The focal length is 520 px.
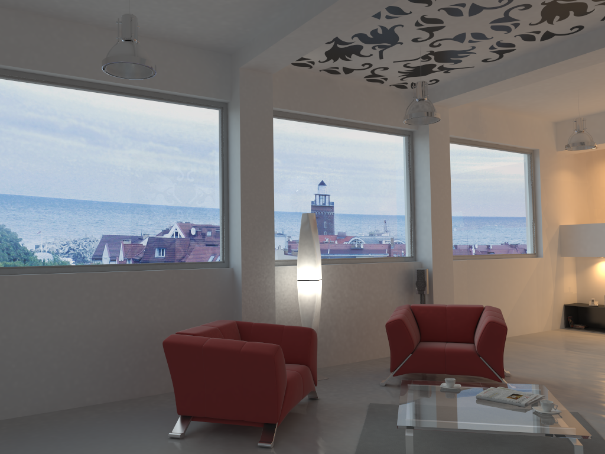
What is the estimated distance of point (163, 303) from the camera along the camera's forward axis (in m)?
5.16

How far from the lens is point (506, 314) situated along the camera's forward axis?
804 centimetres

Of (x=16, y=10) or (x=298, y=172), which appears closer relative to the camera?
(x=16, y=10)

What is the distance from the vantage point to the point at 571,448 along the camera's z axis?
3.54 metres

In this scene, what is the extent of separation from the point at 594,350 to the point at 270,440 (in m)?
5.18

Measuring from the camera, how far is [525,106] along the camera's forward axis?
7940mm

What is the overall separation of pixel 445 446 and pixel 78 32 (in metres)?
4.66

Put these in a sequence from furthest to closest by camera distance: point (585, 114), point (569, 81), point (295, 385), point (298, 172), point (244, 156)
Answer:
point (585, 114) > point (569, 81) > point (298, 172) > point (244, 156) > point (295, 385)

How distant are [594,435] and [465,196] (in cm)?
454

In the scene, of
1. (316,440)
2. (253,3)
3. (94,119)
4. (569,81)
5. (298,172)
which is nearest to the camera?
(316,440)

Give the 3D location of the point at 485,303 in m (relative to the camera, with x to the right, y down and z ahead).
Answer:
(2.72, 1.14, 7.78)

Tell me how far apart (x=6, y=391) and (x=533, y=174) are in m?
8.01

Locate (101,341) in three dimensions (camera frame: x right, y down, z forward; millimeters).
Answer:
(-1853, 1059, 4826)

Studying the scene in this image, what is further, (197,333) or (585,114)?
(585,114)

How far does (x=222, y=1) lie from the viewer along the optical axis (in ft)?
14.6

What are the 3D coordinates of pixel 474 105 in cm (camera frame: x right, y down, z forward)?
(257, -181, 783)

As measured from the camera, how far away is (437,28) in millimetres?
5063

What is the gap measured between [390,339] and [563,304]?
507 cm

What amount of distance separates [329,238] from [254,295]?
1.39 meters

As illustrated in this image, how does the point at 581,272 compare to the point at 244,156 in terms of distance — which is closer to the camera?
the point at 244,156

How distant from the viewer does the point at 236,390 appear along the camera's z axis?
385 cm

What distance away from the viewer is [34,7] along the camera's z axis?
4528 millimetres

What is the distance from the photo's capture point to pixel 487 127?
7.99 m
